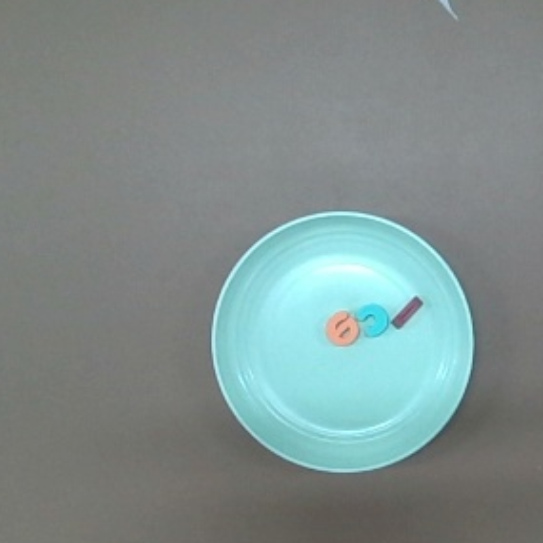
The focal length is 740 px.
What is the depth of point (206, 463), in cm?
59.5
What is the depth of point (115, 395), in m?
0.590
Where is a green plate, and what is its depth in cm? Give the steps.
Location: (332, 406)
Opposite edges: (212, 341), (473, 341)
Span in pixels = 473 - 212 = 261 px
Real span ≈ 19.7 cm
Depth = focal length × real span / span in pixels = 740 × 19.7 / 261 = 55.9 cm
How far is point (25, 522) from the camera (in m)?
0.604
